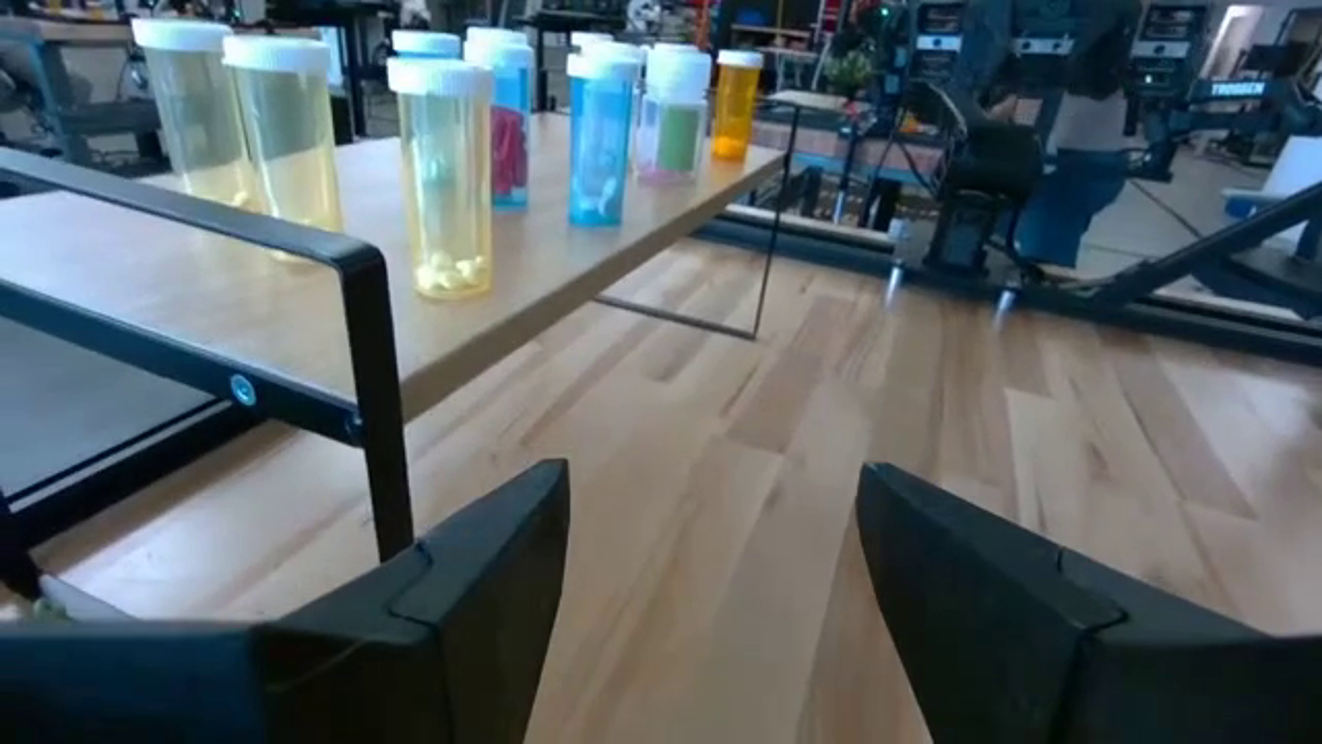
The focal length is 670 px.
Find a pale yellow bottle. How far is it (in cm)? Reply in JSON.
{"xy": [443, 85], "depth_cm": 16.4}
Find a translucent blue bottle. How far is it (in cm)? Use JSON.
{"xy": [604, 75], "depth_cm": 24.6}
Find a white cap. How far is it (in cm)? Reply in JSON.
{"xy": [255, 52], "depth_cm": 17.8}
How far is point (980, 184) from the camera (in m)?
0.643
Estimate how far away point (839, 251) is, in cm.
72.3
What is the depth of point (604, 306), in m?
0.574
